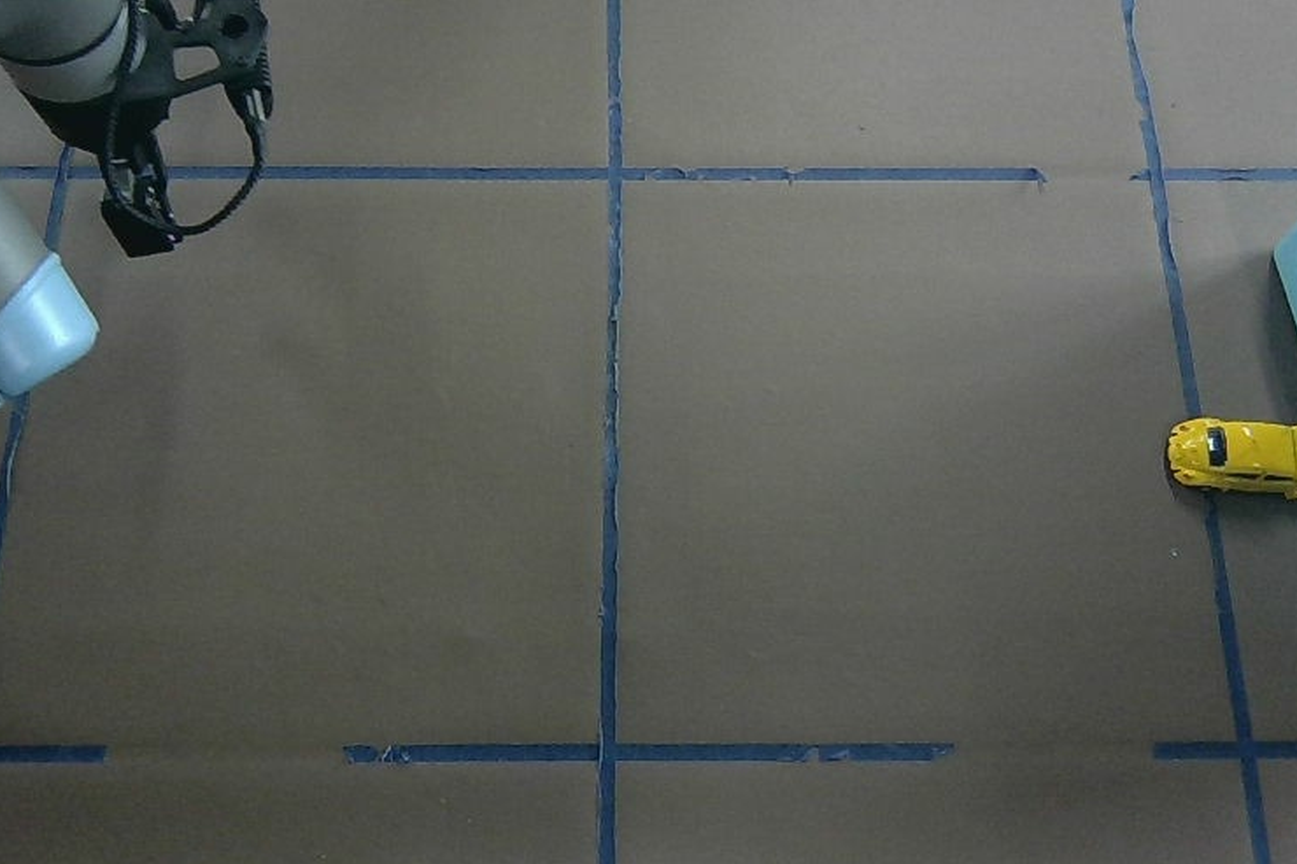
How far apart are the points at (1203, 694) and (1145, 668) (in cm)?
3.6
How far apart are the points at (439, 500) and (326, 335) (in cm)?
14.4
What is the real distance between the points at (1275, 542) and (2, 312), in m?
0.760
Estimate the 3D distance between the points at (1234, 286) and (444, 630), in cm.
59.4
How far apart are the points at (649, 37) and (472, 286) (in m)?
0.242
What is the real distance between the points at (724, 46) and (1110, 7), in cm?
30.2
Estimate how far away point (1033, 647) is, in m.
0.784
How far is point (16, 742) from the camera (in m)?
0.757
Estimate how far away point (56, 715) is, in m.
0.760
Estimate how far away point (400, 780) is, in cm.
74.9
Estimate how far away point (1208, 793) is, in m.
0.752
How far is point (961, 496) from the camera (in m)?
0.818
